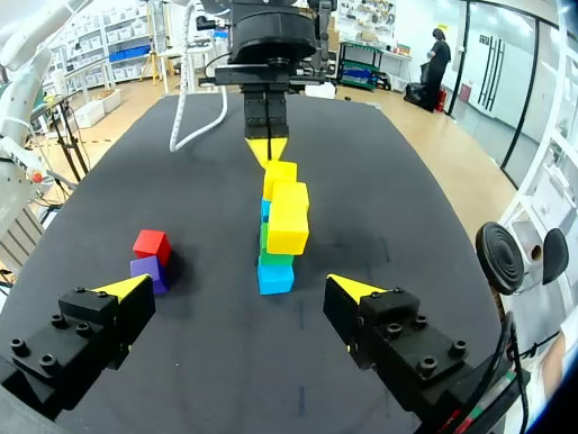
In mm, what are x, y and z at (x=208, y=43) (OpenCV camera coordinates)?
(-752, -1774, 1849)

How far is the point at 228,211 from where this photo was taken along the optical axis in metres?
0.30

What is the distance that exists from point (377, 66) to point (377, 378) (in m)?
4.61

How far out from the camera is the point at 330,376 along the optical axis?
0.596 feet

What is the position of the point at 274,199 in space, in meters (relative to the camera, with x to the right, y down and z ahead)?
(-0.012, -0.015, 0.200)

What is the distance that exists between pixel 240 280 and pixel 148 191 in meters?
0.20

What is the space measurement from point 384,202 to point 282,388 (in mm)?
288

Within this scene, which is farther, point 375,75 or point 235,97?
point 375,75

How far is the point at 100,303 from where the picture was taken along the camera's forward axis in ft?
0.18

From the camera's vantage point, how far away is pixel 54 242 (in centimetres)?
21.3

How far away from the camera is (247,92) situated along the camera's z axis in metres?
0.22

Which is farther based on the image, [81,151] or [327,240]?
[81,151]

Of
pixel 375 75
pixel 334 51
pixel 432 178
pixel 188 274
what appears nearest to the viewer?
pixel 188 274

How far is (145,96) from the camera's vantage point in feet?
8.47

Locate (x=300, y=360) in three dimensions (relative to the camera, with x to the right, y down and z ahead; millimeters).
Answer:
(16, 132, 190)

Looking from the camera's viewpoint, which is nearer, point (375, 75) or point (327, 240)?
point (327, 240)

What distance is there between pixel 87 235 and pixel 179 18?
445.1 centimetres

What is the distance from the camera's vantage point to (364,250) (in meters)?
0.29

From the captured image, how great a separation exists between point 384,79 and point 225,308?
4.74m

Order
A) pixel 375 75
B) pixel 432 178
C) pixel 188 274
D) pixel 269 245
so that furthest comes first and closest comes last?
pixel 375 75, pixel 432 178, pixel 188 274, pixel 269 245

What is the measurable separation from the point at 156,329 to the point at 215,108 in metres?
0.52

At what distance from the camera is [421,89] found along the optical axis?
3253 millimetres

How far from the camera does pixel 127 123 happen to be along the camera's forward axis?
199.7cm
